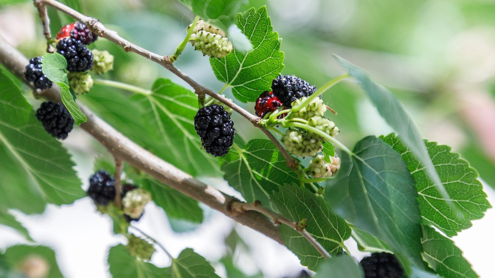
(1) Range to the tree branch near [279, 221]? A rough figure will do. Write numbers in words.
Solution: Twenty-two centimetres.
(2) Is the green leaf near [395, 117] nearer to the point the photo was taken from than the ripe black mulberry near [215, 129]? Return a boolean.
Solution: True
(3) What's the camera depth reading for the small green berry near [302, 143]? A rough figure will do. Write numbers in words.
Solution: Twenty centimetres.
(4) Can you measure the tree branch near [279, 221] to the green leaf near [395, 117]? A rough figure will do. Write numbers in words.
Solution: Seven centimetres.
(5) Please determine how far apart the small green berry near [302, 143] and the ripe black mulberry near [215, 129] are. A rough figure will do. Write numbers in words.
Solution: Four centimetres.
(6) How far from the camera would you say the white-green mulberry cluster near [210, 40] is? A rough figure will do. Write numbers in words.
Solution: Twenty-one centimetres.
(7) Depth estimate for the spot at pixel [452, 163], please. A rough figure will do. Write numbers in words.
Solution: Twenty-one centimetres.
